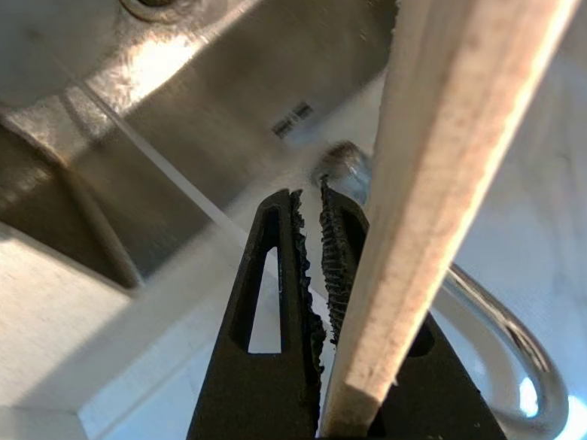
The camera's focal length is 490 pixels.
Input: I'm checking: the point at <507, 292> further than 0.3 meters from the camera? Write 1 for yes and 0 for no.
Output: 1
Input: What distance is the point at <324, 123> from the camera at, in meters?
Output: approx. 0.538 meters
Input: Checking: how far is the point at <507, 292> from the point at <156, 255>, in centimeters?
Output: approx. 38.3 centimeters
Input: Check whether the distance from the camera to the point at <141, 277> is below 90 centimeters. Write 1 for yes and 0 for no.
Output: 1
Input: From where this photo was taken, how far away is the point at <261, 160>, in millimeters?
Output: approx. 538 millimeters
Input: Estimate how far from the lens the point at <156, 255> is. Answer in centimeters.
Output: approx. 51.8 centimeters
